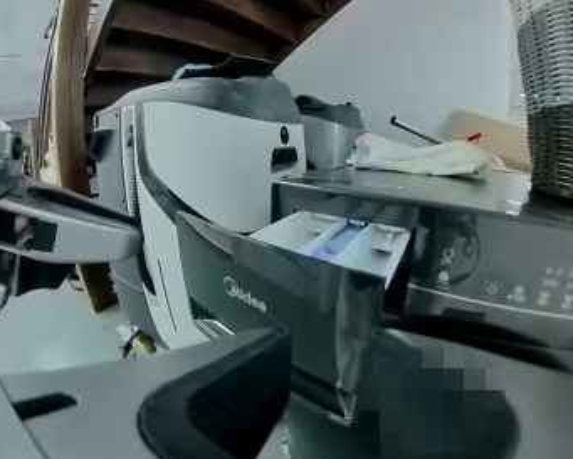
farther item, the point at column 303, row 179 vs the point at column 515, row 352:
the point at column 303, row 179
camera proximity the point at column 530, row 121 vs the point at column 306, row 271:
the point at column 306, row 271
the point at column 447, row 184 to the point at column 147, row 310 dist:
93 centimetres
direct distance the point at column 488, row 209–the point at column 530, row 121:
29 centimetres
